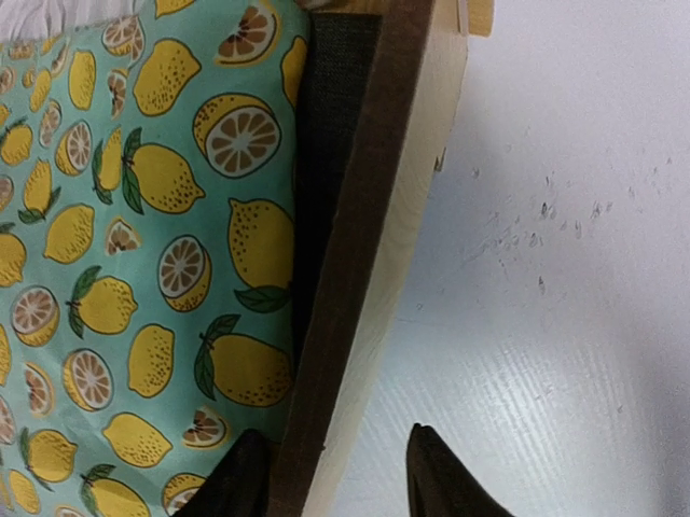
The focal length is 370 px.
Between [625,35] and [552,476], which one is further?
[552,476]

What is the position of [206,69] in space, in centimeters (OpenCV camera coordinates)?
(-3.8, -5.5, 9.3)

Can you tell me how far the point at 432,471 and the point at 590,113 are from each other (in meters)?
0.16

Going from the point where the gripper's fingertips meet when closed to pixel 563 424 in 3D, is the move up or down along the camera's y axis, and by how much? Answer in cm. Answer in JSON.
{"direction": "down", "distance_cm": 3.2}

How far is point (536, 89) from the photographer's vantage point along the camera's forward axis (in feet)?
0.47

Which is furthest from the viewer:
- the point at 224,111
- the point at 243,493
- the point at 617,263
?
the point at 617,263

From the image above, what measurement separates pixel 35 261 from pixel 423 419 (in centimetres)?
19.3

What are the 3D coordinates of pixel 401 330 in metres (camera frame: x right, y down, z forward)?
(0.031, 0.034, 0.174)

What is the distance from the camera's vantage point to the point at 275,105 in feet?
0.30

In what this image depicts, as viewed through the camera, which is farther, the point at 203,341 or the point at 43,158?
the point at 43,158

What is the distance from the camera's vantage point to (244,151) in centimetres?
9.4

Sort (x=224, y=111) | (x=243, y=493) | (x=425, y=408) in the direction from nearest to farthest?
(x=243, y=493) → (x=224, y=111) → (x=425, y=408)

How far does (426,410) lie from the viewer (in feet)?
0.57

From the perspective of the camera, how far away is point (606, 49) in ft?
0.41

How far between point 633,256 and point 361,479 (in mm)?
186

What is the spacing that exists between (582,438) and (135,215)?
219 mm

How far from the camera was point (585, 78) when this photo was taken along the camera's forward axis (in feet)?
0.43

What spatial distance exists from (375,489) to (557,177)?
192 millimetres

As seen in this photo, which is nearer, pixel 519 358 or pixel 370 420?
pixel 519 358

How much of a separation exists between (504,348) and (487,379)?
1.7 centimetres

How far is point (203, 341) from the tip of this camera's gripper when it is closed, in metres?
0.05

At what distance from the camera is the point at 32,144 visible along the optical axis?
4.94 inches

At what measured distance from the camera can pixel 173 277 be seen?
9.8cm

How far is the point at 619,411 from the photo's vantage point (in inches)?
5.46

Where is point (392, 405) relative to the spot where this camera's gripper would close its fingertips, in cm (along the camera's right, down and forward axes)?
(2.8, 2.4, 8.5)

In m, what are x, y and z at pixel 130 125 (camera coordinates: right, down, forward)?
(-0.065, -0.043, 0.100)

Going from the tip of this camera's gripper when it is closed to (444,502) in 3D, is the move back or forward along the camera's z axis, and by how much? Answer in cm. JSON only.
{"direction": "back", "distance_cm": 3.4}
